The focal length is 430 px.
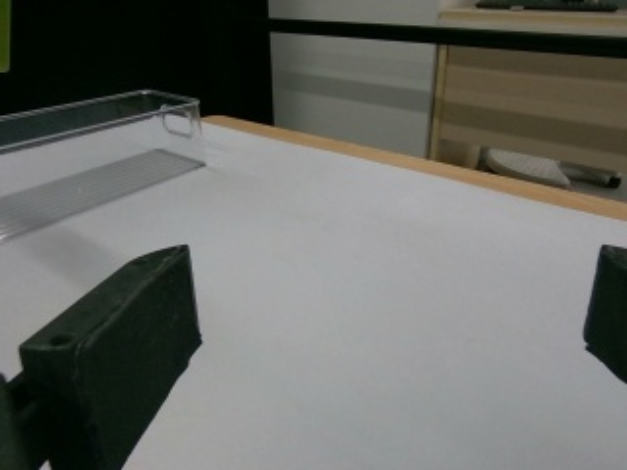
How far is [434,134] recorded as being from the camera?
152.9 centimetres

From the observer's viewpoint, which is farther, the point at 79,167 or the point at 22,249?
the point at 79,167

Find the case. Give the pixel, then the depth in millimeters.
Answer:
(67,192), 393 millimeters

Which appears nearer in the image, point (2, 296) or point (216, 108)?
point (2, 296)

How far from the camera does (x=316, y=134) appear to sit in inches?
72.39

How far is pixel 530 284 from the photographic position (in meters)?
0.28

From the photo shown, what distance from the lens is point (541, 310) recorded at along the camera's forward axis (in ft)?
0.85

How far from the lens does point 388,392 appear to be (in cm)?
21.4

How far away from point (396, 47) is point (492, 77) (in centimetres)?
34.8

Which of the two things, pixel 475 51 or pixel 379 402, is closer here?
pixel 379 402

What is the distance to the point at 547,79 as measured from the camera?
4.057ft

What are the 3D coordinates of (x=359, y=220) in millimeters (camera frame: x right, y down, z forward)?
(42, -13, 376)

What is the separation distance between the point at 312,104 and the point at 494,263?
1583mm

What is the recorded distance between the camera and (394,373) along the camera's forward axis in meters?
0.23

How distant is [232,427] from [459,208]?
11.04 inches

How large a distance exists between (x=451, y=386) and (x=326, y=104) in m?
1.65

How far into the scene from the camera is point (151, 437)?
20.1 centimetres

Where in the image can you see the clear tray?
(55, 147)

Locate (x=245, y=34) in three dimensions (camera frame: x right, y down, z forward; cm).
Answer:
(-22.7, -68.7, 147.7)
